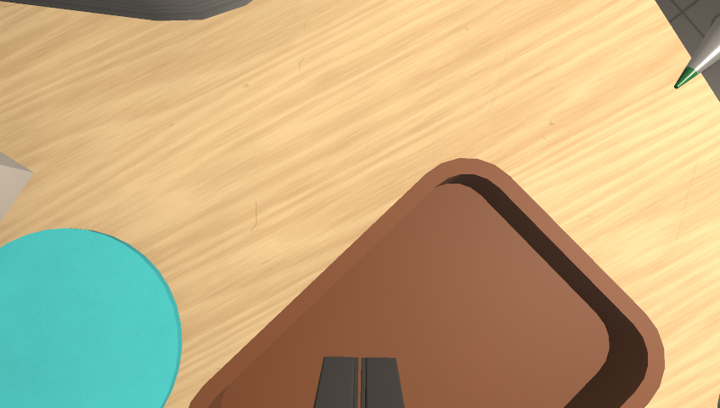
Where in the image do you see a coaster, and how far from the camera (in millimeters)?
(84, 324), 170 millimeters

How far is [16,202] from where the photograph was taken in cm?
17.8

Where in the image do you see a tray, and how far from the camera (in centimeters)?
(458, 311), 17.2 centimeters

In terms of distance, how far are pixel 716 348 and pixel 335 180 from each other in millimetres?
164

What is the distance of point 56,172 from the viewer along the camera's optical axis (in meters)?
0.18

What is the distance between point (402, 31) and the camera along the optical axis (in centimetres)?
18.6

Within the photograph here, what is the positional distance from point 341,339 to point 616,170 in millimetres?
131

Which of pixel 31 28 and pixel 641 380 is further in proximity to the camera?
pixel 31 28

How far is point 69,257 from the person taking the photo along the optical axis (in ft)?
0.56

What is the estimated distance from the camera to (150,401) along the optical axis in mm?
167

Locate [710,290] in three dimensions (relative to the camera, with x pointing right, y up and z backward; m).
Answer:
(0.140, -0.034, -0.176)

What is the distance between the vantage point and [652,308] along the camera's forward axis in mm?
175

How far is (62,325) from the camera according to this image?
169 millimetres

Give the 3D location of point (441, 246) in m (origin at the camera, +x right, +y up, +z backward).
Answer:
(0.032, -0.017, -0.174)

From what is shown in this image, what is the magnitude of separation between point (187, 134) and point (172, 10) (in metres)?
0.05

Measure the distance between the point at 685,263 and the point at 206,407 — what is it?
0.620 ft

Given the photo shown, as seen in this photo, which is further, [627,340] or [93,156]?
[93,156]

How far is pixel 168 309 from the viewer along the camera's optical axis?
17.0 centimetres
